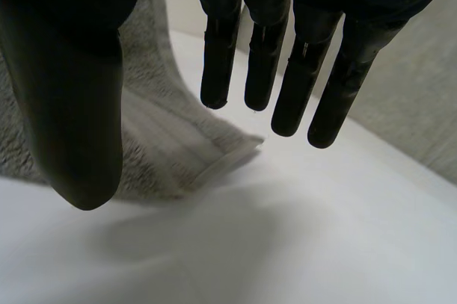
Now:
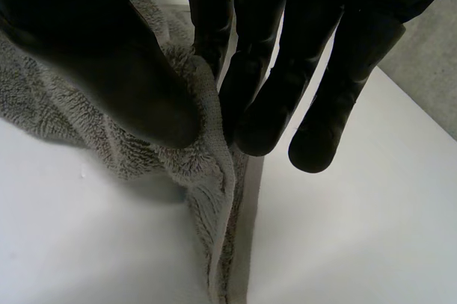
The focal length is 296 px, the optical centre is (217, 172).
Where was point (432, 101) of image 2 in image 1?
out of view
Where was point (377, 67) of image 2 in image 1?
[437, 174]
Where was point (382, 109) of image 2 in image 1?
out of view
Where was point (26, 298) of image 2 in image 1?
out of view
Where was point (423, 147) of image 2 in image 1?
out of view
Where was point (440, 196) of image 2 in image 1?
out of view
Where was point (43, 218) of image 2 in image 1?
out of view
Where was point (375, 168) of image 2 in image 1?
out of view
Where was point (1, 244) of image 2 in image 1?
out of view
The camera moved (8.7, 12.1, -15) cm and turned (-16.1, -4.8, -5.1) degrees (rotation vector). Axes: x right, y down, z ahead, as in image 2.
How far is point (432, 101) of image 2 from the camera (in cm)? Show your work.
Match in image 1: out of view, so can't triangulate
Depth by eye ≈ 54.9 cm
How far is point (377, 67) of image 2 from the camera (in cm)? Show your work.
Match in image 1: (437, 174)
Lens distortion: small
With the camera's turn undone = (437, 174) rotated by (16.1, 4.8, 5.1) degrees = (489, 109)
Parallax in x = 489 − 377 = 112 px
Pixels from centre = 489 − 217 = 272 px
Depth = (focal length × move right − pixels from centre × move ahead) ÷ parallax = (296 × 8.7 − 272 × (-15)) ÷ 112 = (2575.2 − (-4080)) ÷ 112 = 6655.2 ÷ 112 = 59.4 cm
